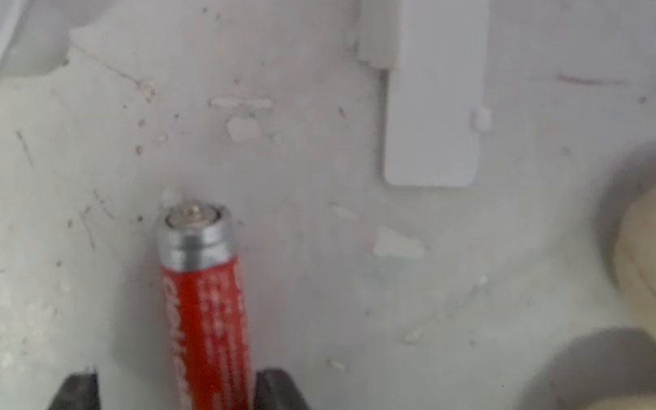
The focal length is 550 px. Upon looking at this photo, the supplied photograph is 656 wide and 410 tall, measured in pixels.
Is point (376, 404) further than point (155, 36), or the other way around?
point (376, 404)

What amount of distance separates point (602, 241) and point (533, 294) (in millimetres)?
15

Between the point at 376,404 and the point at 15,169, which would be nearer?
the point at 15,169

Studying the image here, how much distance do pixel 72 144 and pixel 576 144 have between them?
0.094 meters

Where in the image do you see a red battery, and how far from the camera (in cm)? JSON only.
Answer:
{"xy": [203, 359], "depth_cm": 9.8}

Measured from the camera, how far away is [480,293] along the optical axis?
12.2cm

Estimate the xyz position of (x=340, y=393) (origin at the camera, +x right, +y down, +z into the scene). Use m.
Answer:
(0.001, 0.034, 0.121)

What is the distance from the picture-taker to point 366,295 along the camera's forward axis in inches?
4.59

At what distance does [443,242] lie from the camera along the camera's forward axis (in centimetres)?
11.7

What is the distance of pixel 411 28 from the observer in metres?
0.103

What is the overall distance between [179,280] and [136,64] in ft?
0.121

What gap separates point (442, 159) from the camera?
0.111 meters

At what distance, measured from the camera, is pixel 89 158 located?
9.6 cm

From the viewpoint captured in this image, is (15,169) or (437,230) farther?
(437,230)

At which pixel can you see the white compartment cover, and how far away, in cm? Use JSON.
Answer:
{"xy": [435, 13], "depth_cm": 10.4}

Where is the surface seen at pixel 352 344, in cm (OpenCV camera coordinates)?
(0.3, 2.4, 11.9)

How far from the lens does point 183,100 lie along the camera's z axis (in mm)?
97

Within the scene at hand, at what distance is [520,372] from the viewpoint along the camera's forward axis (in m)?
0.128

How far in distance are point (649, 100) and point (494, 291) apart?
4.3cm
